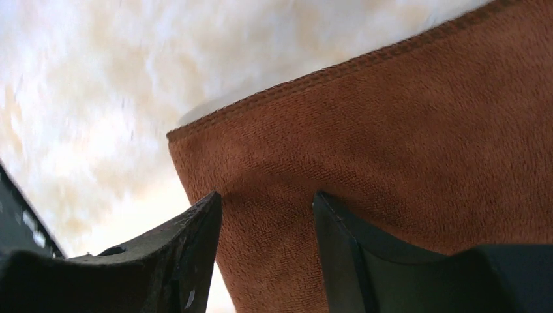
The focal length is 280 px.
L/R offset to the brown towel at 409,130 from the tips, in m? Leave out the unit. Positive means right.
0.07
With 0.03 m more along my pointing direction, would I still be short of the brown towel at 409,130? Yes or no?
No
